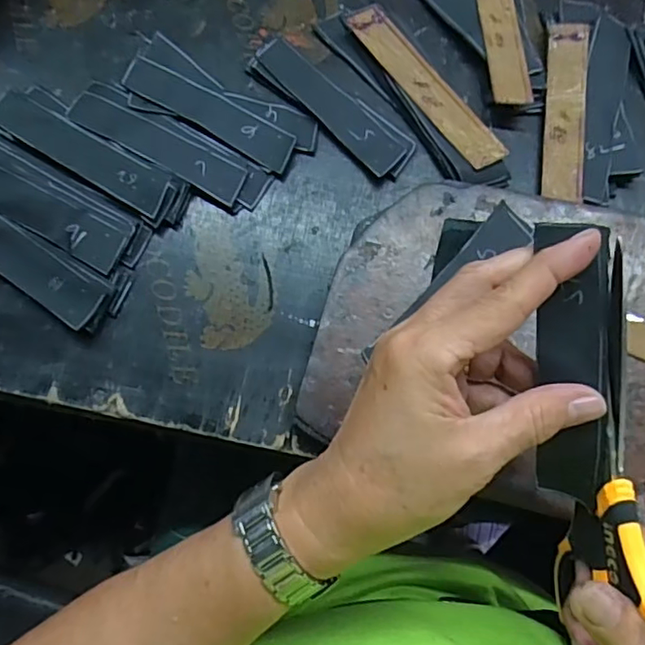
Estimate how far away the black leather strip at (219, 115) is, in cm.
36.0
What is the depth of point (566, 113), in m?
0.353
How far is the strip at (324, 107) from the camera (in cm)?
36.1
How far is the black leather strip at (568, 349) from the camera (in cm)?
23.6
